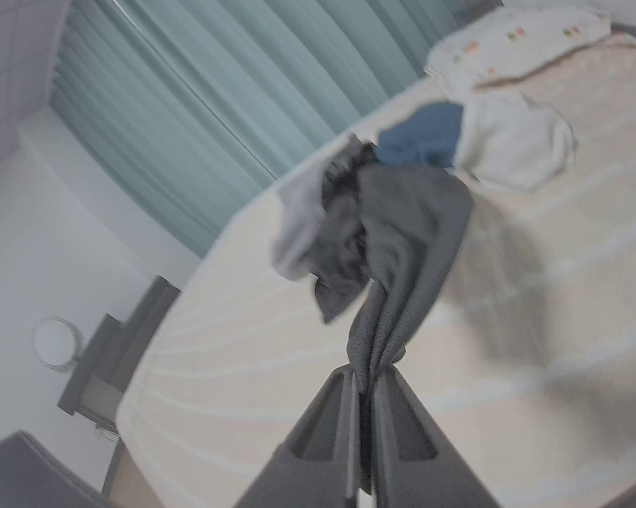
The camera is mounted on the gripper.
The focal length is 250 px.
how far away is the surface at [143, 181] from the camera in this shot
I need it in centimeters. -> Looks like 217.9 centimeters.
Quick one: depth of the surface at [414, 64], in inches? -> It's about 41.0 inches away.
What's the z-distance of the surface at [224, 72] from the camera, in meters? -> Around 1.309 meters.
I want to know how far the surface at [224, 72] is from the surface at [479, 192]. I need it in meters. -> The distance is about 1.697 meters.
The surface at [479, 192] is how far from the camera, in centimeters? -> The depth is 26.6 centimeters.
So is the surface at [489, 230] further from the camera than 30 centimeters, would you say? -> no
